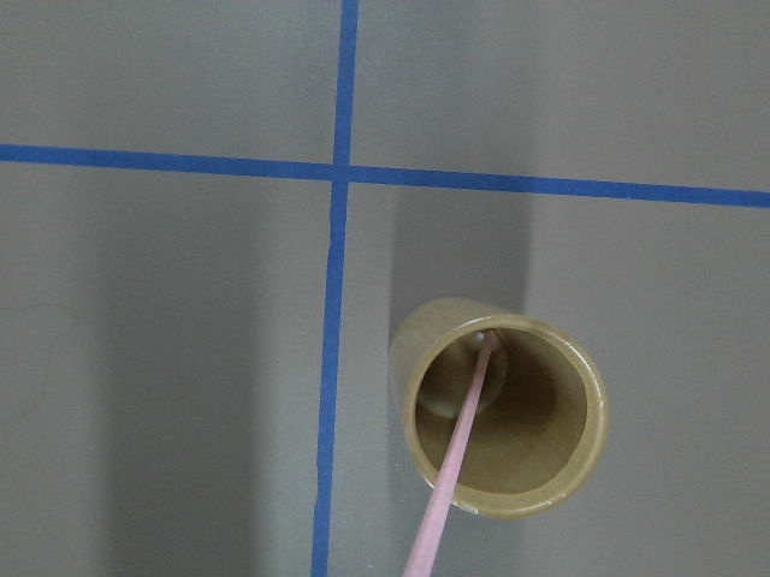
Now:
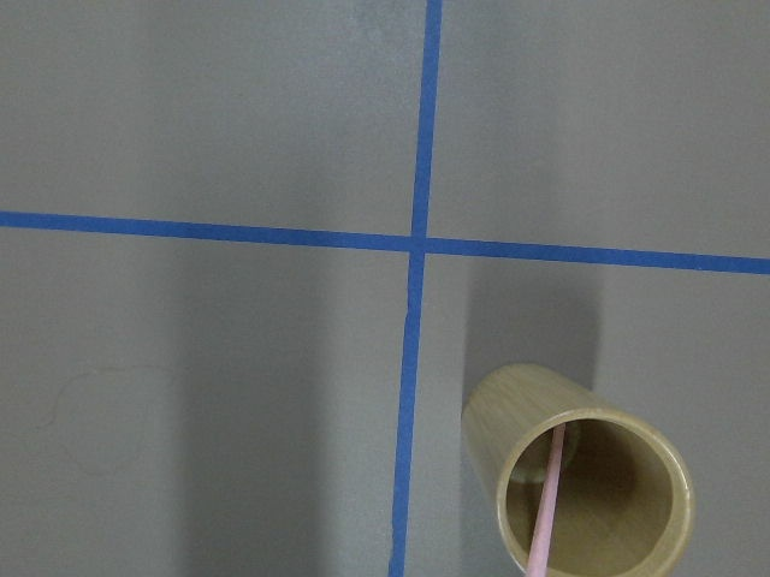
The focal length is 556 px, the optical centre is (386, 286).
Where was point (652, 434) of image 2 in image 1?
[564, 341]
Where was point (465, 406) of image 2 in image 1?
[391, 342]
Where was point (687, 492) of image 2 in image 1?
[601, 400]
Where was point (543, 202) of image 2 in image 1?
[470, 129]
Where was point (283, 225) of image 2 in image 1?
[196, 152]
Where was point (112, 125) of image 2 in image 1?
[4, 43]
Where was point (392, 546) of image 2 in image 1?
[318, 488]
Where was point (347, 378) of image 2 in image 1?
[267, 314]
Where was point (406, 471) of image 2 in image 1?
[331, 410]
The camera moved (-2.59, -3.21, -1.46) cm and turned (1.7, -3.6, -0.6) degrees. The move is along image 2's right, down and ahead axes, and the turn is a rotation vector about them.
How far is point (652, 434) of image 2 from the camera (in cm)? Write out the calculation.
In image 1: (564, 341)
Lens distortion: small
Without the rotation = (564, 341) rotated by (-1.7, 3.6, 0.6) degrees = (603, 361)
Shift in y = 361 − 434 = -73 px
Pixels from centre = 361 − 286 = 75 px
Depth = (focal length × move down − pixels from centre × move ahead) / shift = (556 × (-3.21) − 75 × (-1.46)) / (-73) = (-1784.76 − (-109.5)) / (-73) = -1675.26 / (-73) = 22.9 cm
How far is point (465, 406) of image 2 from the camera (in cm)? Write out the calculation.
In image 1: (391, 342)
Lens distortion: small
Without the rotation = (391, 342) rotated by (-1.7, 3.6, 0.6) degrees = (425, 359)
Shift in y = 359 − 406 = -47 px
Pixels from centre = 359 − 286 = 73 px
Depth = (focal length × move down − pixels from centre × move ahead) / shift = (556 × (-3.21) − 73 × (-1.46)) / (-47) = (-1784.76 − (-106.58)) / (-47) = -1678.18 / (-47) = 35.7 cm
